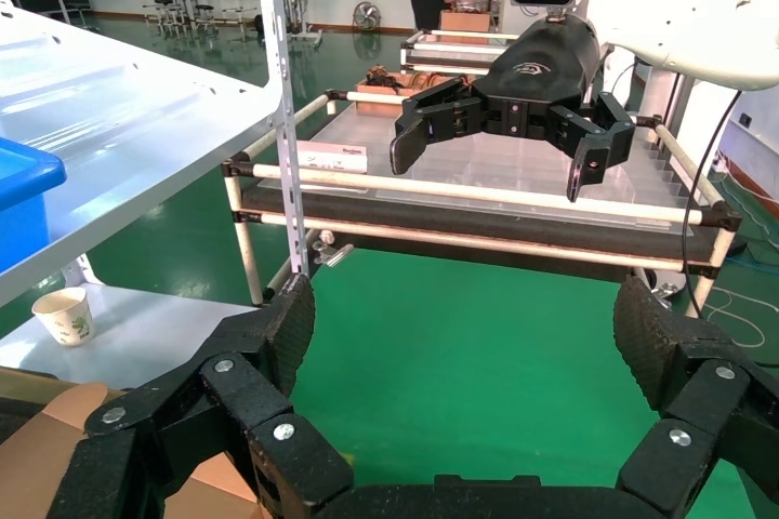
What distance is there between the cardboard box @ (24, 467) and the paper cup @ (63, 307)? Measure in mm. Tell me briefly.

Straight-line distance, the cardboard box @ (24, 467) to the paper cup @ (63, 307): 482 mm.

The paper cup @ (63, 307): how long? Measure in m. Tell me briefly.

At its longest, the paper cup @ (63, 307) measures roughly 0.094 m.

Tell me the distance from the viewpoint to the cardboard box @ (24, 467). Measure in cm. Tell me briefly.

The distance from the camera to the cardboard box @ (24, 467) is 39.8 cm.

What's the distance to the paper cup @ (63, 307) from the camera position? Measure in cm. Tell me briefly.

The paper cup @ (63, 307) has a depth from the camera of 77.9 cm.

